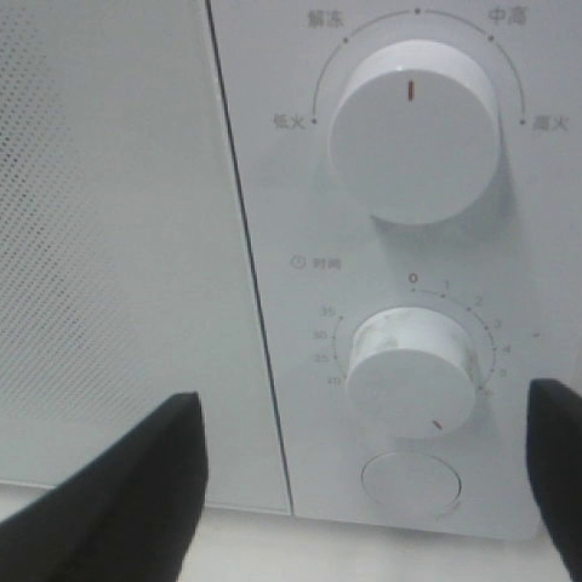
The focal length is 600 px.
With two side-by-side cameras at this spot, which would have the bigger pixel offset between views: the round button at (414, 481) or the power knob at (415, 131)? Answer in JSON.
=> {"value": "the power knob"}
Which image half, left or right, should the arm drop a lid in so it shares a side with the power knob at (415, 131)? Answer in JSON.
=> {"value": "right"}
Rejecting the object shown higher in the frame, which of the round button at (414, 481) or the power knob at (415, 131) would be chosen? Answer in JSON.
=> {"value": "the round button"}
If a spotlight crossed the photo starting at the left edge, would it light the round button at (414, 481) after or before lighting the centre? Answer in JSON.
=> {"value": "after"}
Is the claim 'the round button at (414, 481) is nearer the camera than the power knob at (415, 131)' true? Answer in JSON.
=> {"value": "no"}
